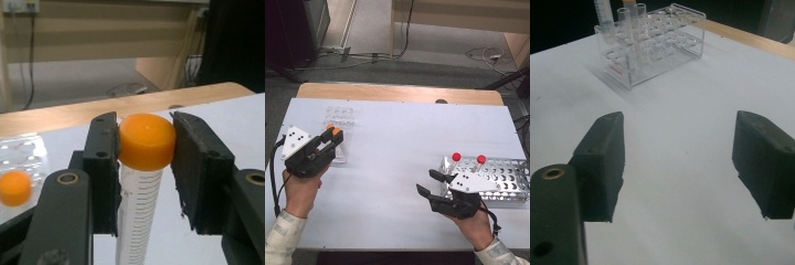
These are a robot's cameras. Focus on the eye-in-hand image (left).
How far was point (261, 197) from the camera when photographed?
0.214ft

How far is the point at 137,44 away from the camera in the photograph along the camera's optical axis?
1.71 m

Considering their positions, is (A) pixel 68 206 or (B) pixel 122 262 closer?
(A) pixel 68 206

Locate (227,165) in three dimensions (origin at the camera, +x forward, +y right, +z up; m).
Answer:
(0.077, 0.026, -0.009)

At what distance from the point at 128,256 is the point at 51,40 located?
1.51 m

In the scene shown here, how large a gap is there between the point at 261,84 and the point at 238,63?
0.20 metres

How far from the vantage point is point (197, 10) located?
5.667 ft

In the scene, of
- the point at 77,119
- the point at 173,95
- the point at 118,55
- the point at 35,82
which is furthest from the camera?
the point at 35,82

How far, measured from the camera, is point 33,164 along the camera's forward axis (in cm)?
25.5

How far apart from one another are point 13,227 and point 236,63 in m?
1.57

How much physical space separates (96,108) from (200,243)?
31.9 centimetres

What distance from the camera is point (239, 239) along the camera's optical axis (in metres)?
0.07

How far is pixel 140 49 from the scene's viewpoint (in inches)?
68.26

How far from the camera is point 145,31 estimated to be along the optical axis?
1.68 meters

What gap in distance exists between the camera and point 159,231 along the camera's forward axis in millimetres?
300

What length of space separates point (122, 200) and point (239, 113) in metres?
0.50

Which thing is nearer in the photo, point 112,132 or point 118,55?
point 112,132

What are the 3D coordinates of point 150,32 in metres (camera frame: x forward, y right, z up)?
(1.701, 0.107, 0.609)

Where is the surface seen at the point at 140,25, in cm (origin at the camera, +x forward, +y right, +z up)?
(164.4, 4.3, 63.5)

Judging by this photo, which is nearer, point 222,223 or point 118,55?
point 222,223

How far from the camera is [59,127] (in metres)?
0.46

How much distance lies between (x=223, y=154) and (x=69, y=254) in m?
0.05

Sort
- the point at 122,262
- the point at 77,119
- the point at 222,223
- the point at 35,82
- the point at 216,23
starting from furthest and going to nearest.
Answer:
1. the point at 35,82
2. the point at 216,23
3. the point at 77,119
4. the point at 122,262
5. the point at 222,223
